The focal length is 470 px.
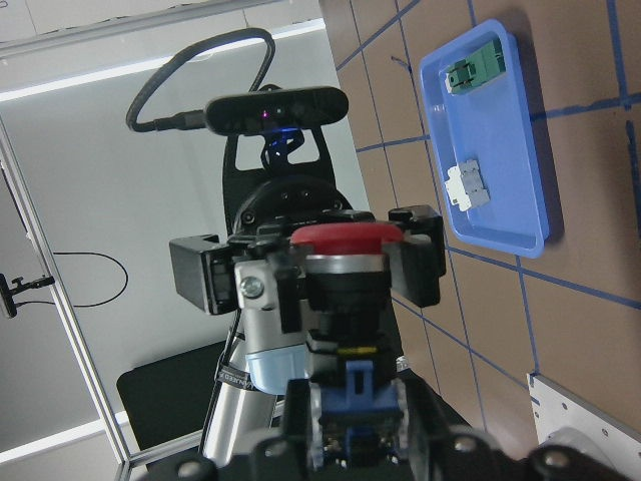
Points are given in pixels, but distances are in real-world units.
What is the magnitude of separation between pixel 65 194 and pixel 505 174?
1.88 meters

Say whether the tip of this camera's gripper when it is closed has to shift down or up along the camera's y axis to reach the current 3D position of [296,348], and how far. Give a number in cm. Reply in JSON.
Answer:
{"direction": "down", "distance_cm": 2.8}

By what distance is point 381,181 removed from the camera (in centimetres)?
125.8

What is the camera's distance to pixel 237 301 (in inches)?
7.91

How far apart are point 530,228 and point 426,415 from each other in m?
0.63

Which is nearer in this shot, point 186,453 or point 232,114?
point 186,453

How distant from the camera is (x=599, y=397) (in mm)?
655

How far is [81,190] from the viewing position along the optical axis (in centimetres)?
199.6

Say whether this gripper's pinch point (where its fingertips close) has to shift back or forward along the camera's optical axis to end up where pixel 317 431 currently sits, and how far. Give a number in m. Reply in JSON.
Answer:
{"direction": "back", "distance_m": 0.022}

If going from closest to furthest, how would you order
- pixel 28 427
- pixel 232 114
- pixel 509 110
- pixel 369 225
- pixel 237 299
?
pixel 369 225 → pixel 237 299 → pixel 232 114 → pixel 509 110 → pixel 28 427

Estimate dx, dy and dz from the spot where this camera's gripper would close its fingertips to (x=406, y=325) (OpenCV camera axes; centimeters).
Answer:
(24.1, 19.8, 124.9)

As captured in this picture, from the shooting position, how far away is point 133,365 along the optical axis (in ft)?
7.23

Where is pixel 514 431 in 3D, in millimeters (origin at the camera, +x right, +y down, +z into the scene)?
(384, 383, 932)

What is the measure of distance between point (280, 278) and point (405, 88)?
0.88 m

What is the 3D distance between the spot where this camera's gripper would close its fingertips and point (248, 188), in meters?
0.17

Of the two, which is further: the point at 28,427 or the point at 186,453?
the point at 28,427

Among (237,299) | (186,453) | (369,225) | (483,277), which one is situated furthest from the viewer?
(483,277)

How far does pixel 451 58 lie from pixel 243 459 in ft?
2.46

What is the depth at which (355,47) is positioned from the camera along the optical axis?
3.789 feet

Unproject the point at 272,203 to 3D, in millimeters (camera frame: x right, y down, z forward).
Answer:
(-28, -21, 264)

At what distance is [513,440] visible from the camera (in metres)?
0.95

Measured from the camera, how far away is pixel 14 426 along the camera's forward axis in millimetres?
2152

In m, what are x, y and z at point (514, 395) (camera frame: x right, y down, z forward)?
(0.366, 0.295, 0.889)

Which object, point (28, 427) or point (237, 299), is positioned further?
point (28, 427)

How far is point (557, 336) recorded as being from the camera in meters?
0.71

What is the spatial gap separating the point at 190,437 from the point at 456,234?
3.647 feet

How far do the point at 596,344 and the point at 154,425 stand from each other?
196.3 cm
